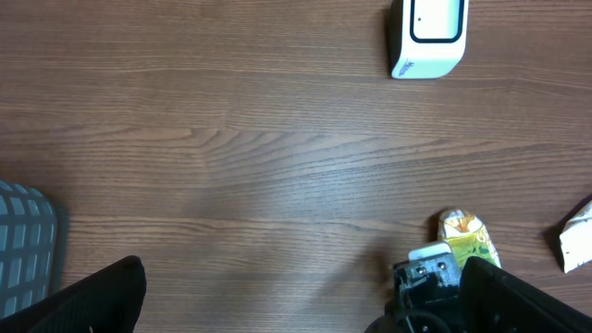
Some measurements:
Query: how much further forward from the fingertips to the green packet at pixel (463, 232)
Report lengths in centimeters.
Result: 24.1 cm
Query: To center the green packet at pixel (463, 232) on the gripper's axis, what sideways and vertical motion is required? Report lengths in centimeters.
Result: right 21.6 cm / down 17.4 cm
